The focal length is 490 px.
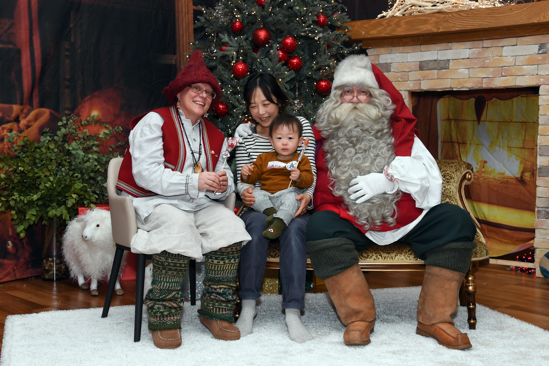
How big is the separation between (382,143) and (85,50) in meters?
2.62

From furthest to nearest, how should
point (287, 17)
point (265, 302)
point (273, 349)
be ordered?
point (287, 17), point (265, 302), point (273, 349)

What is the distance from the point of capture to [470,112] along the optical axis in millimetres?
4445

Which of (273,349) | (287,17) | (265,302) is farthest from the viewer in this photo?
(287,17)

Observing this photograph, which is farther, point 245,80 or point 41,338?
point 245,80

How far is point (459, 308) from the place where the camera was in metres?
2.93

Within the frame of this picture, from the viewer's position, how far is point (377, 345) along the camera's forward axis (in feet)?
7.60

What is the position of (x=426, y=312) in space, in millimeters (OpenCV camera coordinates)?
(738, 629, 2369)

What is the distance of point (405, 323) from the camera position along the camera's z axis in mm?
2648

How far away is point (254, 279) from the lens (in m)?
2.51

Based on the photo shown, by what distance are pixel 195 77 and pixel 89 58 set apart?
1.86 metres

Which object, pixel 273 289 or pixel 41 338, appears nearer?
pixel 41 338

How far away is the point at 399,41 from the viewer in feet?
14.4

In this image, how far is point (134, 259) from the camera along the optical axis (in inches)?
151

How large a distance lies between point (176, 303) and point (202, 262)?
87 centimetres

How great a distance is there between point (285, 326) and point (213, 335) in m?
0.39

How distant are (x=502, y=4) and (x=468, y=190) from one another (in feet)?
5.35

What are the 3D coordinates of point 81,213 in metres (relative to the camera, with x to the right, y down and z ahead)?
(-1.41, 0.22, 3.55)

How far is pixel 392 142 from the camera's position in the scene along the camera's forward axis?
266 cm

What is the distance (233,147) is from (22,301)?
5.69 feet

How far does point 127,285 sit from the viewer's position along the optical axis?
3.62 metres

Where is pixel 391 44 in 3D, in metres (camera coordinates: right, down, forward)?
(1.06, -1.26, 4.43)
